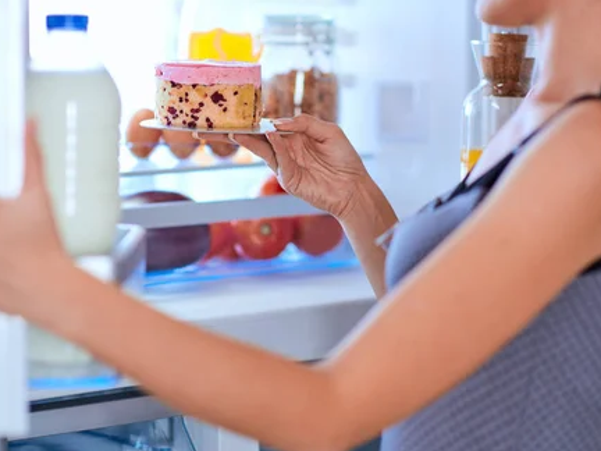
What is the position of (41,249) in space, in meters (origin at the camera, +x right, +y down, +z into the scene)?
(-0.13, 0.01, 0.60)

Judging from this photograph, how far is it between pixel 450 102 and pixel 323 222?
0.30m

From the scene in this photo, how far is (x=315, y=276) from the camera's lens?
180 centimetres

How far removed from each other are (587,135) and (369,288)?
2.97 feet

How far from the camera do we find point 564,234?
30.2 inches

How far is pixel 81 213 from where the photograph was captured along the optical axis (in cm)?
71

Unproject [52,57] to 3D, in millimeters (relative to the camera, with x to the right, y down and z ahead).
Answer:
(-159, -108, 739)

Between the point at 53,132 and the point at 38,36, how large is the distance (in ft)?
3.51

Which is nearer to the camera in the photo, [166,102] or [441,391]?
[441,391]

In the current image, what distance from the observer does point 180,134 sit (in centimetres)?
178

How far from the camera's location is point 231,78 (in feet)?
4.62

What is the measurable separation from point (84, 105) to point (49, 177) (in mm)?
50

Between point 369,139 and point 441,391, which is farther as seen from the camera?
point 369,139

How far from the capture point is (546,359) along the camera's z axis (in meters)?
0.93

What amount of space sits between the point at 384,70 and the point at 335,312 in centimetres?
56

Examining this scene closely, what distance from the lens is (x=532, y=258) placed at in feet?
2.46

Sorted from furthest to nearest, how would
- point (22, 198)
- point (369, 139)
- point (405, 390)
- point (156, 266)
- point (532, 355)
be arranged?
point (369, 139)
point (156, 266)
point (532, 355)
point (405, 390)
point (22, 198)

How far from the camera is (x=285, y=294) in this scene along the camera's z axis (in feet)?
5.38

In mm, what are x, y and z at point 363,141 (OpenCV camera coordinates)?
(110, -146, 2017)

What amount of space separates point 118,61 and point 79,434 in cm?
63

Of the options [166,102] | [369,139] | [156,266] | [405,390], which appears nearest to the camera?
[405,390]

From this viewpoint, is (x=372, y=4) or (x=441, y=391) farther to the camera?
(x=372, y=4)

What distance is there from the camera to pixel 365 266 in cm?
129
